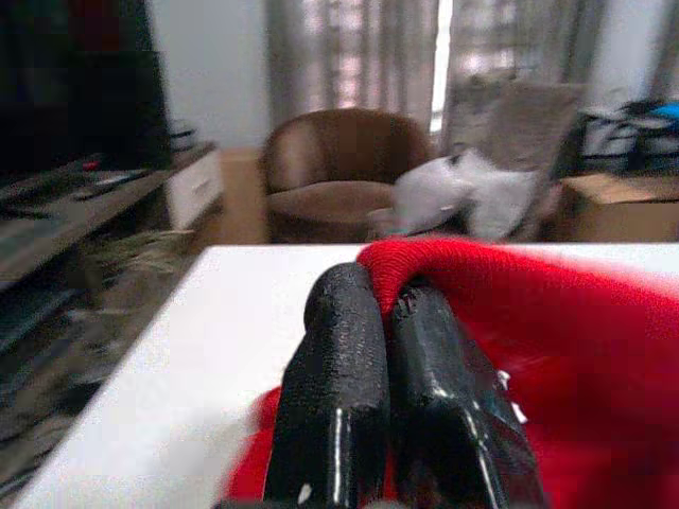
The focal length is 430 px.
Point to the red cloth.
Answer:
(553, 350)

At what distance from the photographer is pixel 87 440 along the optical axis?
310 mm

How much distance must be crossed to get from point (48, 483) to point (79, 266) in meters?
0.786

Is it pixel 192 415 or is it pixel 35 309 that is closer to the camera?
pixel 192 415

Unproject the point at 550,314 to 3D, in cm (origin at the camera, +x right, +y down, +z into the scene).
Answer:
(4.4, 1.2, 9.0)

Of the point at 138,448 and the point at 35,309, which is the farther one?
the point at 35,309

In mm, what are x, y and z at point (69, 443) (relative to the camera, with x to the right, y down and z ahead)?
(-197, 135, 313)

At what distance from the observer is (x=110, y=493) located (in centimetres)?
26.7

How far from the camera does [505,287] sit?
87mm

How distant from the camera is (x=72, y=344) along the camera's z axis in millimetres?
904

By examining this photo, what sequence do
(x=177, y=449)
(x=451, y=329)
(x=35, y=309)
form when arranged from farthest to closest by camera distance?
(x=35, y=309) > (x=177, y=449) > (x=451, y=329)

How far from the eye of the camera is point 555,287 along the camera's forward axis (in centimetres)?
8.7

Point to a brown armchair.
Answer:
[340,170]

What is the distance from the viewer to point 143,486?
0.268m

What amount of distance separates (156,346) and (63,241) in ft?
2.064

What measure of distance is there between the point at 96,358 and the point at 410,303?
1045 millimetres

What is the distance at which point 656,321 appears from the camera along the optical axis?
0.281 ft

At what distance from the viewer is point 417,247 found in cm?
8.4
